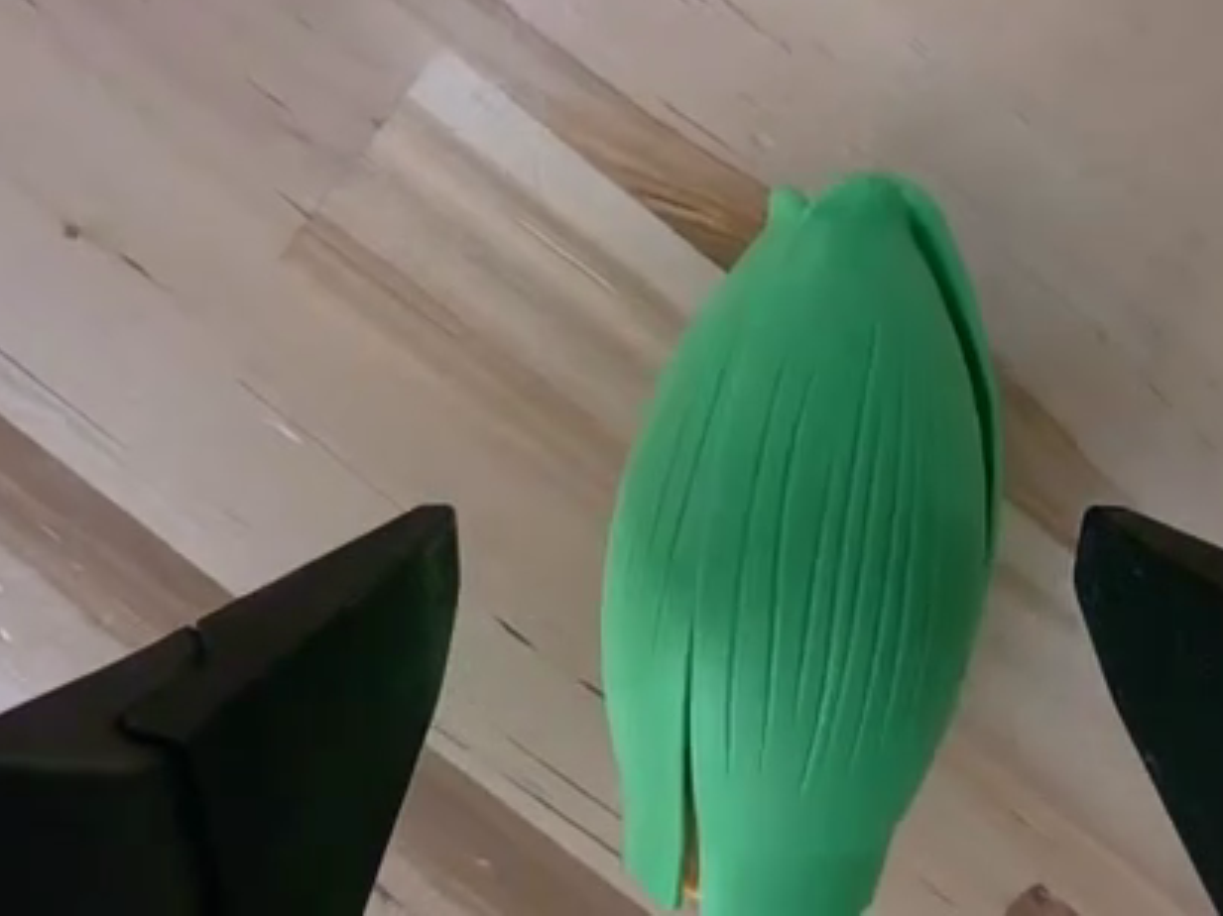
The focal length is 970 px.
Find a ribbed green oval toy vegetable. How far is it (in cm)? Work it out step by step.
Pixel: (810, 474)
Endpoints: (614, 515), (987, 577)
Size in the image = √((987 − 614)² + (577 − 515)²) = 378 px
Real size ≈ 4.7 cm
Distance = focal length × real size ÷ size in the image = 970 × 4.7 ÷ 378 = 12.1 cm
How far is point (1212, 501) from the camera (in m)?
0.17
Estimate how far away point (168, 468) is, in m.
0.15
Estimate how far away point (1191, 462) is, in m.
0.17
